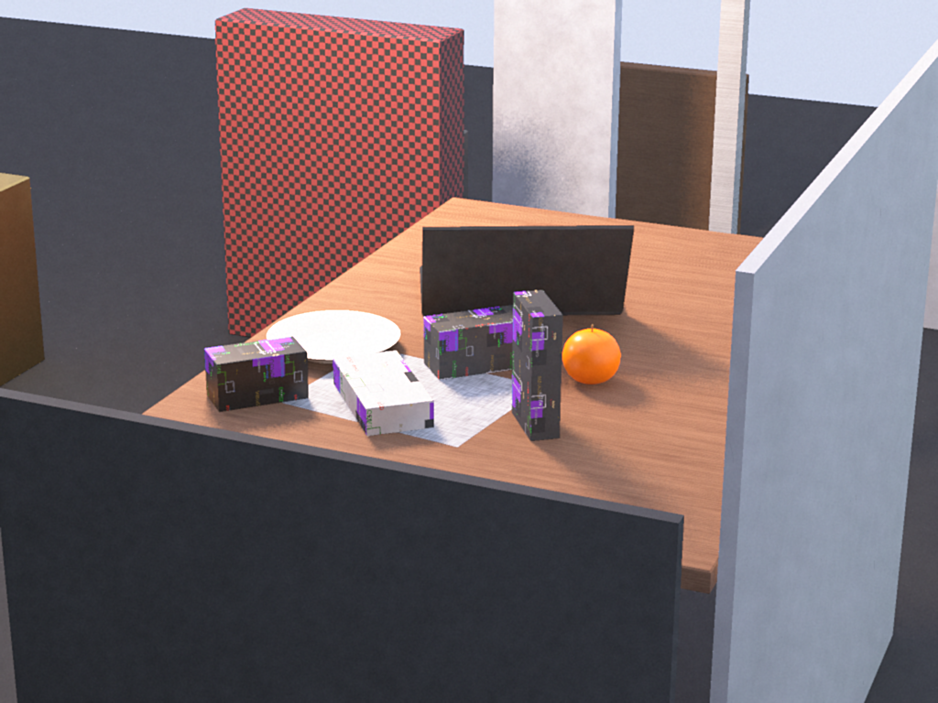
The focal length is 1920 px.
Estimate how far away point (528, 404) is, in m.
2.462
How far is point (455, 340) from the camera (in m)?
2.644
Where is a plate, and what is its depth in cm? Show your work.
Pixel: (337, 333)
Edges: (267, 336), (398, 336)
Apparent size = 398 − 267 = 131 px
True size ≈ 18.8 cm
Depth = focal length × true size ÷ apparent size = 1920 × 18.8 ÷ 131 = 275.5 cm
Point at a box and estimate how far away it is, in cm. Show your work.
Pixel: (469, 342)
Edges: (465, 311), (473, 374)
Apparent size = √((473 − 465)² + (374 − 311)²) = 64 px
True size ≈ 9.0 cm
Depth = focal length × true size ÷ apparent size = 1920 × 9.0 ÷ 64 = 270.0 cm
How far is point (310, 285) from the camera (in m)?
4.610
